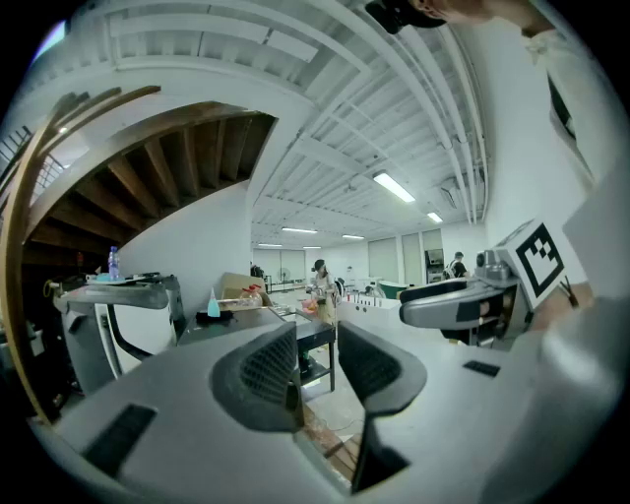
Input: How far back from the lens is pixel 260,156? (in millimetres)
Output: 1467 millimetres.
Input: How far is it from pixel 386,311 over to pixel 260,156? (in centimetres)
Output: 332.4 centimetres.
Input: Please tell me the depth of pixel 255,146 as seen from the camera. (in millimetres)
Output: 1444 millimetres.
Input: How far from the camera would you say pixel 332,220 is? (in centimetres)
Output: 460.8 centimetres.
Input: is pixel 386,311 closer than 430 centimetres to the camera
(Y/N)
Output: Y.
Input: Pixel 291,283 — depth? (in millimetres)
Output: 6691 millimetres.
